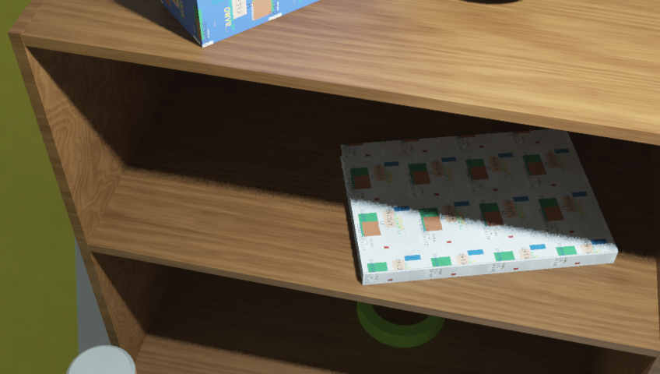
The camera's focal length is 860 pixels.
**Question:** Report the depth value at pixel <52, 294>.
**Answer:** 1976 mm

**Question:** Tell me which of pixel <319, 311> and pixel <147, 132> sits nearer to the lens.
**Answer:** Pixel <147, 132>

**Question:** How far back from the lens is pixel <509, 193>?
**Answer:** 793 mm

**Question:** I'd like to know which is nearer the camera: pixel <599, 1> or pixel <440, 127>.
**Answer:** Pixel <599, 1>

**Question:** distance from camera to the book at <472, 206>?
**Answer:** 782 mm

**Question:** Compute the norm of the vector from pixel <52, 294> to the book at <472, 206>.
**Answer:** 1436 mm

